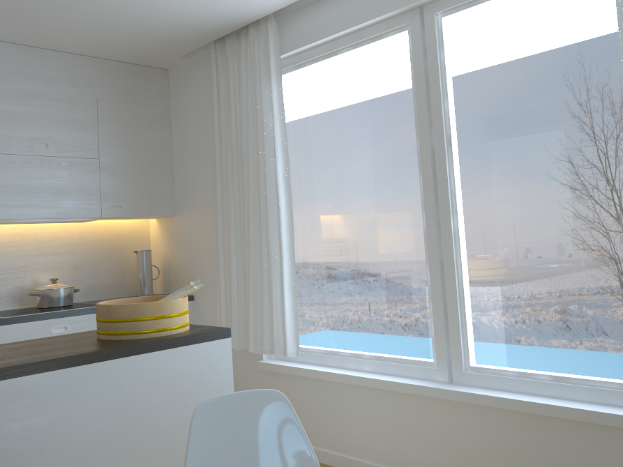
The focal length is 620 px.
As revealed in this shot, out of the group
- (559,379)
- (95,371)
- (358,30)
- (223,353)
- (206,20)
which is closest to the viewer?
(95,371)

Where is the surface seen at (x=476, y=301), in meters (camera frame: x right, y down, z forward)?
(0.80, 0.33, 3.03)

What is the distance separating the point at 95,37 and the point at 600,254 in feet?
10.6

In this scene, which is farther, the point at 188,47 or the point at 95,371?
the point at 188,47

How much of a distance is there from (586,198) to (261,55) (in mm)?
2145

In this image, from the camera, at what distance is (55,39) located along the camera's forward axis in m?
3.92

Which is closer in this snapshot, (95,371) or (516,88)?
(95,371)

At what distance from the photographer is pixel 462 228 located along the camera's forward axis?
3.06 meters

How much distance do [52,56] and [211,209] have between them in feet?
4.92

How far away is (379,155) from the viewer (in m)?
3.41

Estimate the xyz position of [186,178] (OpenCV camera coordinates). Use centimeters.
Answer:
(-94, -42, 461)

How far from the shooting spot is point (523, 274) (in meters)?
2.85

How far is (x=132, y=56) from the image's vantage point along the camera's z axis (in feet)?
14.3

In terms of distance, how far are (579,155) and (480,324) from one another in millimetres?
916

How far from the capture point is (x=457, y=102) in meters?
3.05

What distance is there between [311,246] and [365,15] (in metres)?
1.40

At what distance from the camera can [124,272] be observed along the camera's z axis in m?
4.84

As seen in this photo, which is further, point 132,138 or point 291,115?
point 132,138

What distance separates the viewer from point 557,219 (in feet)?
8.94

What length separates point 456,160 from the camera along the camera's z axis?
307 cm

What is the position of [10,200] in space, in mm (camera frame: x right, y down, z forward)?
(-1916, -210, 3880)

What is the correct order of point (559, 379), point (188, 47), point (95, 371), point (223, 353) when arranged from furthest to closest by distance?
point (188, 47) → point (559, 379) → point (223, 353) → point (95, 371)

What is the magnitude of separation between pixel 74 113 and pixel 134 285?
1.44 meters
